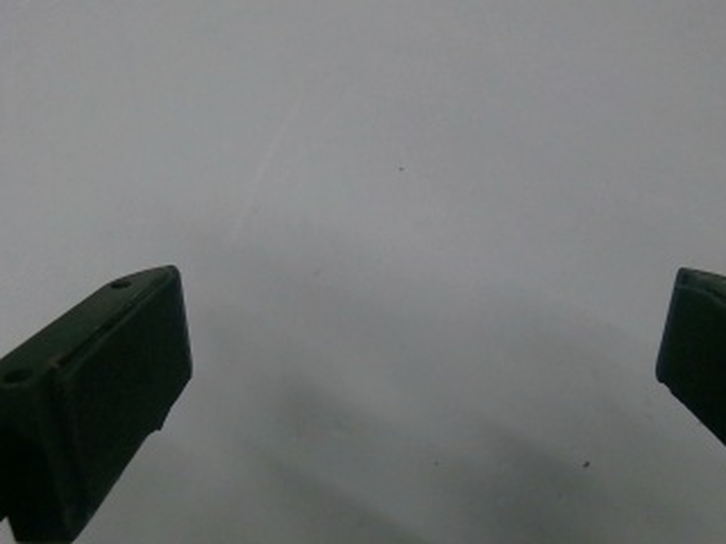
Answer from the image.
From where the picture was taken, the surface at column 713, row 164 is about 17.1 centimetres away.
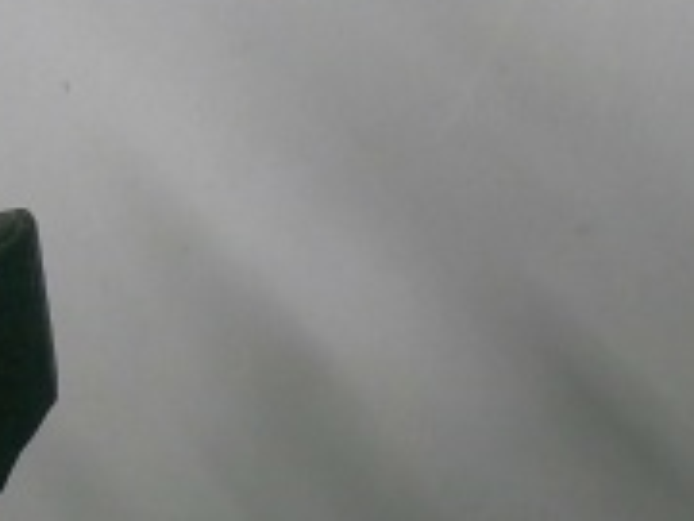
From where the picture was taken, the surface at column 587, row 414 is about 12.6 centimetres away.
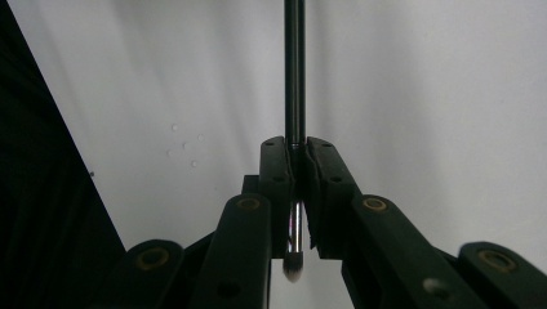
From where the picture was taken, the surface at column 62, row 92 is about 14.9 centimetres away.
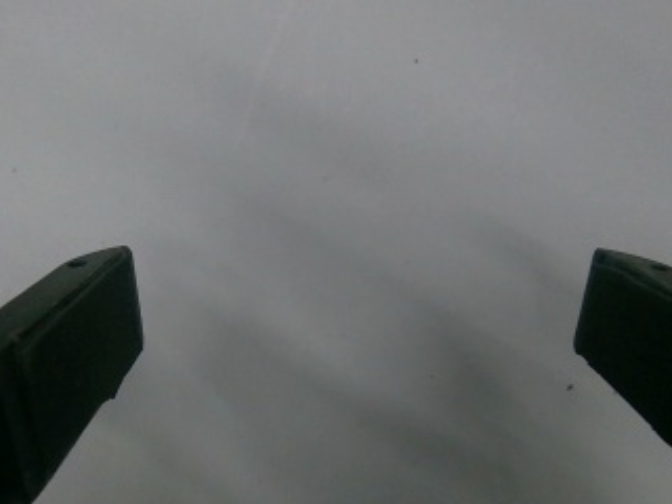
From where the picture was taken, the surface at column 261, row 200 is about 12.5 centimetres away.
